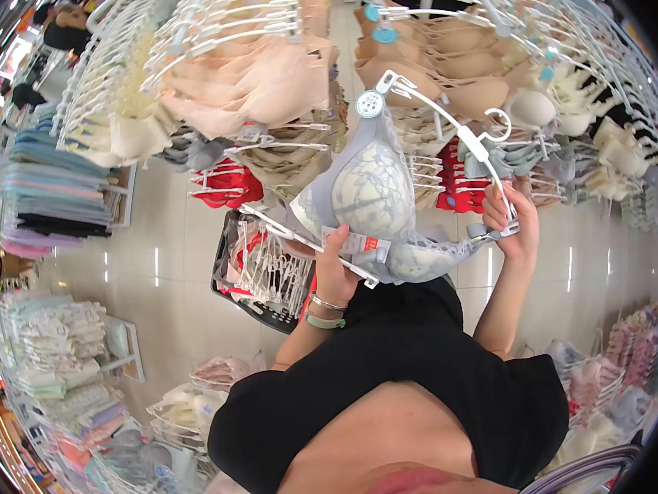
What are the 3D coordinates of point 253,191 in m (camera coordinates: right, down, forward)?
(-0.328, -0.243, 1.047)

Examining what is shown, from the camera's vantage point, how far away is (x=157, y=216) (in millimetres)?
1563

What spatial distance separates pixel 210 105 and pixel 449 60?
0.46 metres

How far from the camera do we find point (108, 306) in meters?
1.63

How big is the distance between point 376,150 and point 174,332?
1843 mm

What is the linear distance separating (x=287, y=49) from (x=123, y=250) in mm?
2145

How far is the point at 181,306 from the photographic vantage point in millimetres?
1540

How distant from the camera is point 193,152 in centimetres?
69.0

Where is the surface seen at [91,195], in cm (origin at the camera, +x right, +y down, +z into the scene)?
(-143.1, -31.6, 100.4)

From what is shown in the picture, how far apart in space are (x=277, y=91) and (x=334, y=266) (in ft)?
0.90

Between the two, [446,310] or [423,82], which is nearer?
[423,82]

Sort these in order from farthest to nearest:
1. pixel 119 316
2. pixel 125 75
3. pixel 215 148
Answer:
1. pixel 119 316
2. pixel 215 148
3. pixel 125 75

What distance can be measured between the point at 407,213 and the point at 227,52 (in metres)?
0.44

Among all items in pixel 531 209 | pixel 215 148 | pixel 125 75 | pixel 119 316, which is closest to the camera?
pixel 531 209

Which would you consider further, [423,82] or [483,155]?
[423,82]

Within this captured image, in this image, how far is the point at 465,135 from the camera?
0.828ft

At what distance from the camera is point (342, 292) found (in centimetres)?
34.7

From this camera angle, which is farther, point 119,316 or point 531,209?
point 119,316

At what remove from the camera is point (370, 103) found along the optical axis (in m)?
0.27

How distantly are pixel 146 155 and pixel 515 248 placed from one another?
80.8 centimetres

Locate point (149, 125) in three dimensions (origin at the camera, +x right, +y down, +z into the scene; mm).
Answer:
(-393, -273, 409)

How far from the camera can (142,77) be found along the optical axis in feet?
1.15

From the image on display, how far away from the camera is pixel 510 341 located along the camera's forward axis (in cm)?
32.6
